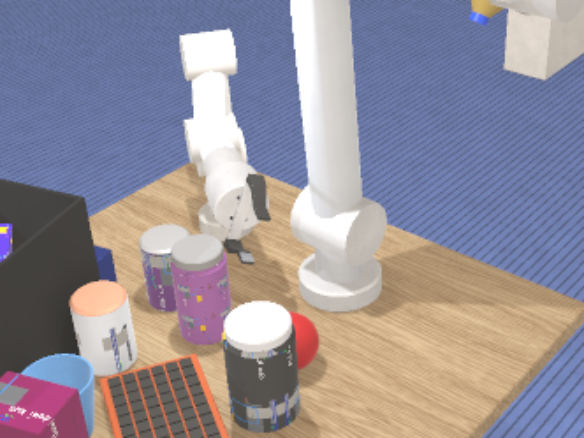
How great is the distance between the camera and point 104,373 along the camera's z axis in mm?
1285

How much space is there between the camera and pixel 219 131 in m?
1.440

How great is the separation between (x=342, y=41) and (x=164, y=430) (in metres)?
0.524

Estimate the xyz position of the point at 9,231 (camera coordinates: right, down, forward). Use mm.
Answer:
(-352, 15, 1211)

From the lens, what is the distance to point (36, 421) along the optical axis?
1010 mm

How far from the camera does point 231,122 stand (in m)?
1.448

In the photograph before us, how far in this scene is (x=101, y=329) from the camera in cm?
124.6

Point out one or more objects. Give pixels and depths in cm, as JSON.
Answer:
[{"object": "jar", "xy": [261, 366], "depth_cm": 112.2}]

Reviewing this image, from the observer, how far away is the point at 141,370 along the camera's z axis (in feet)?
4.179

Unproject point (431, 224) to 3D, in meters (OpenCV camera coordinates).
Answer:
(0.411, 0.015, 2.783)

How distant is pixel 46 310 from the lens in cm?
123.4

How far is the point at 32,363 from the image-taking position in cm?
122.9
